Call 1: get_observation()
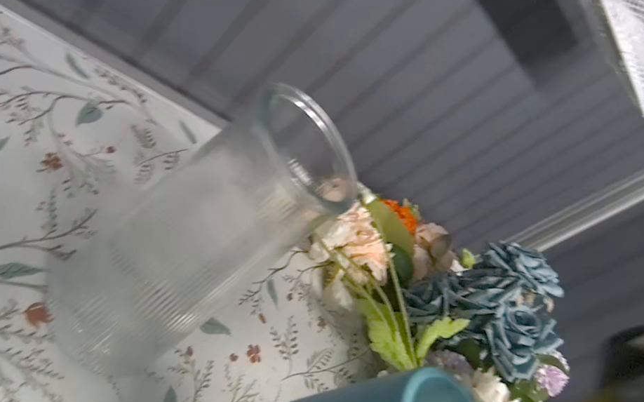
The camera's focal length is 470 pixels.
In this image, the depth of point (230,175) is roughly 8.7 in.
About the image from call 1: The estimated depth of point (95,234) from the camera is 13.8 in.
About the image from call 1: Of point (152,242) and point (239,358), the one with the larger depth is point (239,358).
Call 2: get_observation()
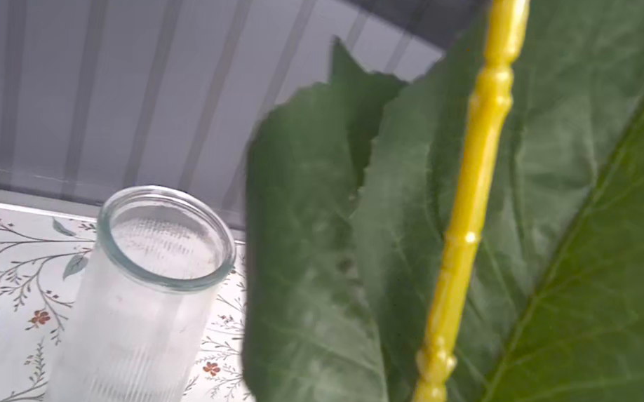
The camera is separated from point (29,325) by 14.9 in.
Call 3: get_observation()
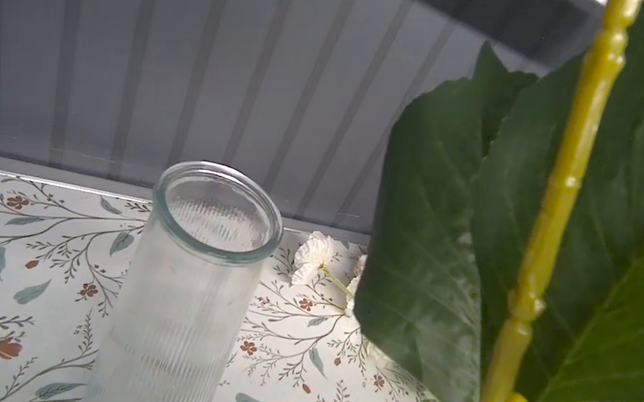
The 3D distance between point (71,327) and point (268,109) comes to 11.0 in.
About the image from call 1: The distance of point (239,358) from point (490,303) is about 10.7 in.
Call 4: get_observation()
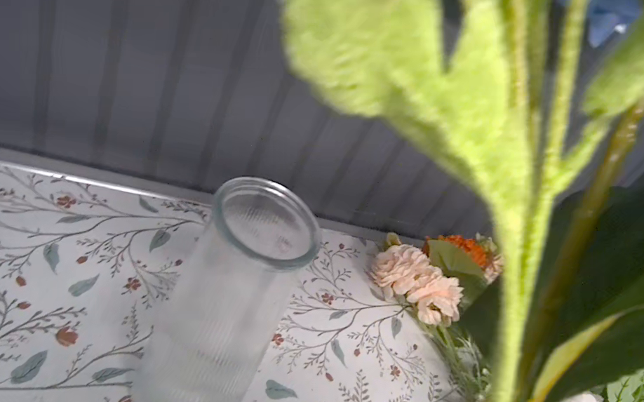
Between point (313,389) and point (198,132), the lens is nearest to point (313,389).
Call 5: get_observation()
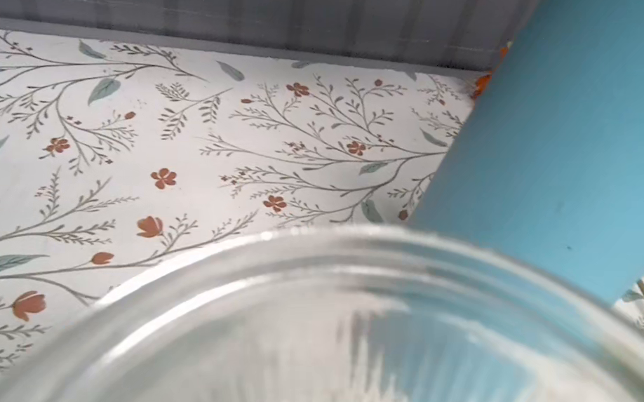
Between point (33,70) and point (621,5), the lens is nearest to point (621,5).
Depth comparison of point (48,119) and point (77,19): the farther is point (77,19).
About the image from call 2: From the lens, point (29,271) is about 16.4 in away.
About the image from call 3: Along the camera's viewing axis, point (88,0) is 16.9 in out.
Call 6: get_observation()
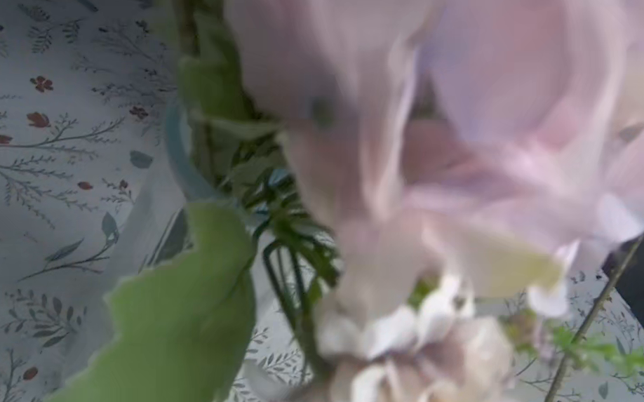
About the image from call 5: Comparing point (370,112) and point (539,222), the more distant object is point (370,112).
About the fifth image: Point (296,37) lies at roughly 18.9 in from the camera.
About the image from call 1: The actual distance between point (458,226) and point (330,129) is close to 26.3 in.
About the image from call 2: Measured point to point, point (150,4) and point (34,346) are 11.1 in apart.
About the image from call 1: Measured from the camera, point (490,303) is 19.5 in away.
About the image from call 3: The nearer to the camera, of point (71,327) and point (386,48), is point (71,327).
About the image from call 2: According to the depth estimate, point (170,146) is 20.4 in from the camera.
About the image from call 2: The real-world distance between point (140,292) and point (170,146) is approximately 12.8 in.
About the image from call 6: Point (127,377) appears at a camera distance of 3.0 in.
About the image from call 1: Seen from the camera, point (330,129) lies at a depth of 10.2 in.
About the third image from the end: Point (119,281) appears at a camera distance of 17.3 in.
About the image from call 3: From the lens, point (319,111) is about 21.4 in away.
